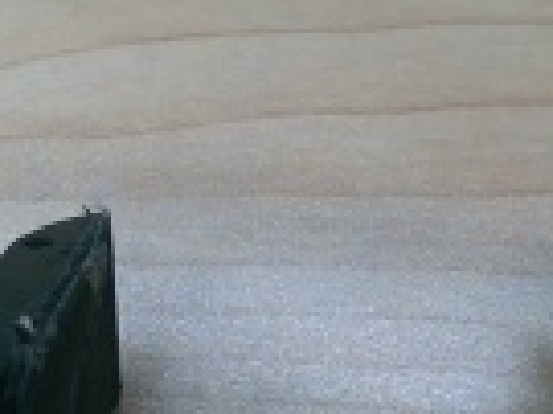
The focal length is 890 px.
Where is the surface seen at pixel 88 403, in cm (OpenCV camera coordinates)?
(-1.7, 1.8, 8.2)

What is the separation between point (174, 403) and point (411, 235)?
3.8 cm

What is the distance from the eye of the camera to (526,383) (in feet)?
0.355

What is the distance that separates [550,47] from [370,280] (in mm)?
50

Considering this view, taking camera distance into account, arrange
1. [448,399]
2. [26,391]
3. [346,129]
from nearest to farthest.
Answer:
[26,391], [448,399], [346,129]

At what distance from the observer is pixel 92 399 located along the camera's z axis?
0.083 m

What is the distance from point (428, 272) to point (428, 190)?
0.042 feet

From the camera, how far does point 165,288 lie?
0.377 feet

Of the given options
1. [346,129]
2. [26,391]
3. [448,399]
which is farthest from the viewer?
[346,129]

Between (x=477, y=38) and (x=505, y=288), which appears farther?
(x=477, y=38)

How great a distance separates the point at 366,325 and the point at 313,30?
5.0 centimetres

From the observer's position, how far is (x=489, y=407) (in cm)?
10.7

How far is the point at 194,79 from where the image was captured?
0.436 ft

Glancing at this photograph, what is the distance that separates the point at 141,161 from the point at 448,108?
0.045m

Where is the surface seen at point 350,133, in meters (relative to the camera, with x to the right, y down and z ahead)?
(0.011, -0.010, 0.128)

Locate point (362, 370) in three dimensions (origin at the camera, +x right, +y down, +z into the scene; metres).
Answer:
(0.011, 0.020, 0.109)

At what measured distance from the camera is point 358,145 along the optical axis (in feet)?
0.416

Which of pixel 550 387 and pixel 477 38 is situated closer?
pixel 550 387

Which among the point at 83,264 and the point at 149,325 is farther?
the point at 149,325

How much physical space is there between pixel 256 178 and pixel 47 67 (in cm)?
3.7

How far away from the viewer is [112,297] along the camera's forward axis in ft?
0.338

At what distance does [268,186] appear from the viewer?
123 millimetres

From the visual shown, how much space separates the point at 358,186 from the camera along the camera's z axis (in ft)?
0.405
